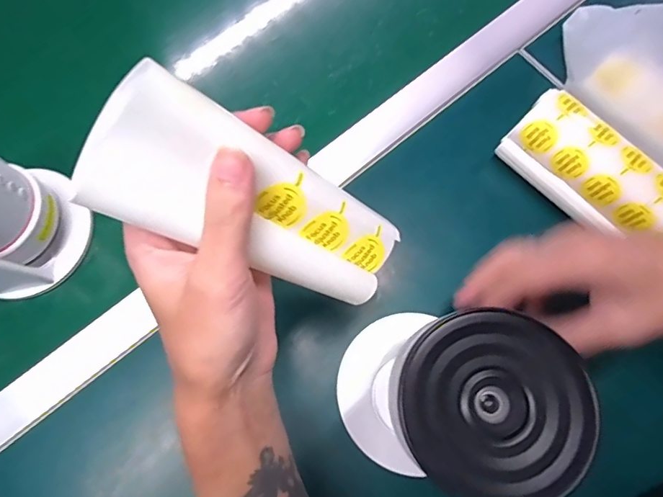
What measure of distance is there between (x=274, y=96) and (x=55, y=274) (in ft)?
0.877

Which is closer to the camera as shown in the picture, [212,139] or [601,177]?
[212,139]

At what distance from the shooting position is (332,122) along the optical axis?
1.474ft

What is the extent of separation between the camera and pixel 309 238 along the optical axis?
0.233 metres

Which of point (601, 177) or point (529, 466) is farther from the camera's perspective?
point (601, 177)

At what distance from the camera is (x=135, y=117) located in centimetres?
16.5

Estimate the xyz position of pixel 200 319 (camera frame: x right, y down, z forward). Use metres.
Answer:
(-0.056, 0.030, 0.190)

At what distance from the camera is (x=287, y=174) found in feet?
0.680

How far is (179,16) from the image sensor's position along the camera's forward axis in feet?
3.503

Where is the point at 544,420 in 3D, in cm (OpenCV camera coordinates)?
(9.3, 7.6, 20.9)

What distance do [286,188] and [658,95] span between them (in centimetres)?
37.8

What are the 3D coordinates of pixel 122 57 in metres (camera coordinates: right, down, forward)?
(-0.489, -0.448, 1.031)

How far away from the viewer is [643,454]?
1.134 ft

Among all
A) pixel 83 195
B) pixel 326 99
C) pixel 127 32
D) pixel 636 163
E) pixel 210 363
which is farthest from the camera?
pixel 127 32

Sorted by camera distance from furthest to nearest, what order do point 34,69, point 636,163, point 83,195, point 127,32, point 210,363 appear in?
point 127,32
point 34,69
point 636,163
point 210,363
point 83,195

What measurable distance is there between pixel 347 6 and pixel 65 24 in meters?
0.716

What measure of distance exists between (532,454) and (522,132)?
11.04 inches

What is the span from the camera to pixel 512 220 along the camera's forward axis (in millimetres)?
415

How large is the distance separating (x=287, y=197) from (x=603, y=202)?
29.5 centimetres

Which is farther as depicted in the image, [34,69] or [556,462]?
[34,69]

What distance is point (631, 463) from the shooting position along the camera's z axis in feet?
1.135

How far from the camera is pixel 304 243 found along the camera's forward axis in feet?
0.765

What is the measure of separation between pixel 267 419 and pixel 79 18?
1.012 m
